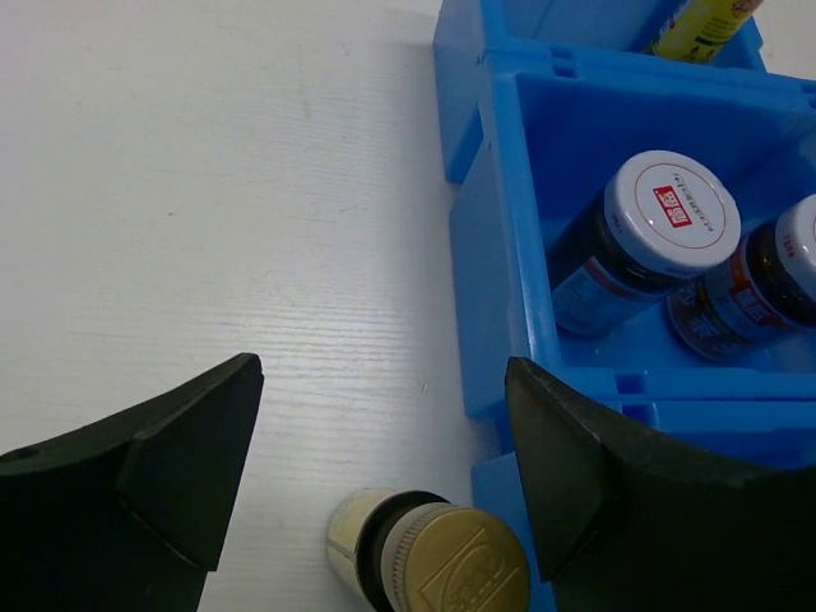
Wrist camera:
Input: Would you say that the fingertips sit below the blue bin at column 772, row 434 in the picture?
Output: no
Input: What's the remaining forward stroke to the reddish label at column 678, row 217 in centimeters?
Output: 8.8
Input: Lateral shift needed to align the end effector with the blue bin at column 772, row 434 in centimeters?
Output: right by 14.1
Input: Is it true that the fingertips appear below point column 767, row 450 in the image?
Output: no
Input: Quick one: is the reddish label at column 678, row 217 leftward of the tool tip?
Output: no
